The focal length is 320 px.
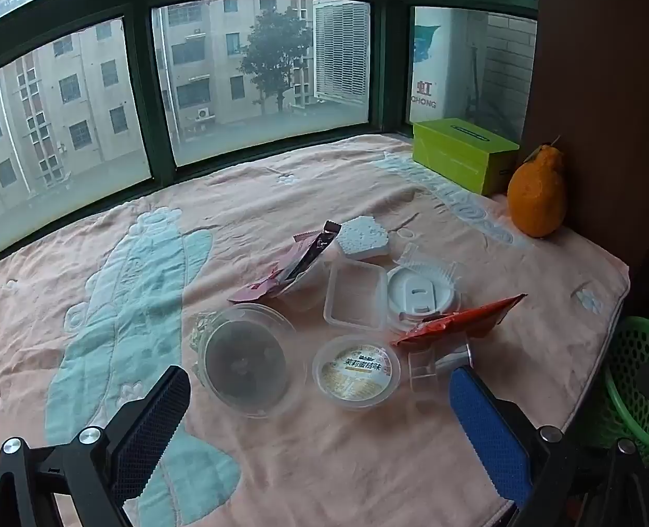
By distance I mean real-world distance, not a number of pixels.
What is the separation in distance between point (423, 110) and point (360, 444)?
43.62 inches

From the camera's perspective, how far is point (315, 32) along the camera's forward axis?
64.0 cm

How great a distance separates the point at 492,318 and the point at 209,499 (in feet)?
0.87

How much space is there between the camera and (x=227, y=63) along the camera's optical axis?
1.896 feet

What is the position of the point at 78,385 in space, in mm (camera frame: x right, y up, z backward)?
(-263, -127, -248)

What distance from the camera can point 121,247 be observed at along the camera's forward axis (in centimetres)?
44.1

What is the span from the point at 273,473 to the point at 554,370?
0.926 feet

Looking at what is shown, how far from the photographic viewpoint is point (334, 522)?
0.17 m

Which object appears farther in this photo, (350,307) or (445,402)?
(350,307)

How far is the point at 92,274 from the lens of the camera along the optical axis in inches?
15.41

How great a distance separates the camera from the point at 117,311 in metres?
0.34

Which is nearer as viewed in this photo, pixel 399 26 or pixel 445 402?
pixel 445 402

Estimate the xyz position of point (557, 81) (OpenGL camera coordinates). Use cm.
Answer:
(38.7, 30.8, -36.0)

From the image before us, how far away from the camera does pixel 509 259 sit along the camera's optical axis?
0.40 meters

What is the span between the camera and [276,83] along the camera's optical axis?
672mm

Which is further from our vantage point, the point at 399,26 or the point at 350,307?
the point at 399,26

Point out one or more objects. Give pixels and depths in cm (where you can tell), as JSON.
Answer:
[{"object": "clear round lid", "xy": [245, 360]}, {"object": "dark wrapper", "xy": [302, 264], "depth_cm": 32.3}, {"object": "red wrapper", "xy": [461, 323], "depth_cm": 22.4}, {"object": "green box", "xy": [461, 154], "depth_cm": 54.3}, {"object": "labelled small cup", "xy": [355, 373], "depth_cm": 24.4}, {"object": "green basket", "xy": [627, 356]}]

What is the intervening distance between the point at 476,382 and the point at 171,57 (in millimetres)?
712
